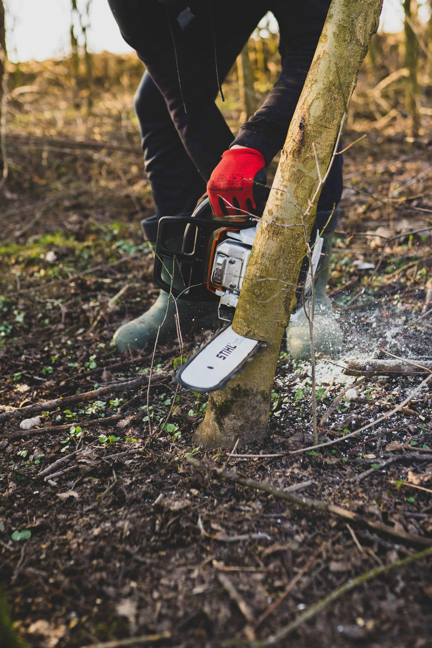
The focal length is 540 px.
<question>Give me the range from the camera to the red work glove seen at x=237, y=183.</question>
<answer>105.2 cm</answer>
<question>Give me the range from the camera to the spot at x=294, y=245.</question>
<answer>95.6 cm</answer>
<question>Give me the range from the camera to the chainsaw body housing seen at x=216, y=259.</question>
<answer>113.4 cm</answer>
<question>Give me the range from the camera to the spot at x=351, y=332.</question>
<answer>140.3 cm</answer>
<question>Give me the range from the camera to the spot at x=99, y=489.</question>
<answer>99.1 cm</answer>
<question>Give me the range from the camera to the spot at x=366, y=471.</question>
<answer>96.2 cm</answer>
